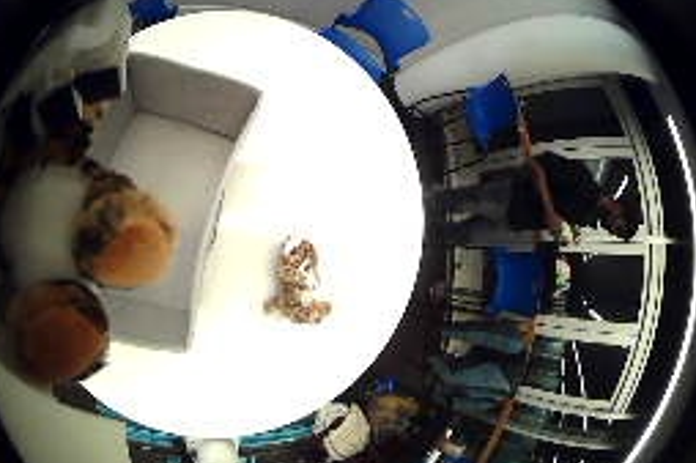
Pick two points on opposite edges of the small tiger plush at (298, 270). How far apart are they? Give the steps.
Actual size ≈ 14.4 cm
Endpoints: (298, 239), (298, 321)
Size in the image = 321 - 239 = 82 px
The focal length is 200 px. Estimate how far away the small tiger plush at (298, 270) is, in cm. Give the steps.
Distance = focal length × actual size / size in the image = 200 × 14.4 / 82 = 35.1 cm
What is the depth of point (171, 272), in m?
0.27
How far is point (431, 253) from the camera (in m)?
2.03
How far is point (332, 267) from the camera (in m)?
0.46
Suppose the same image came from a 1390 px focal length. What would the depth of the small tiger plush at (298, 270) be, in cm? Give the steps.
Distance = focal length × actual size / size in the image = 1390 × 14.4 / 82 = 244.1 cm
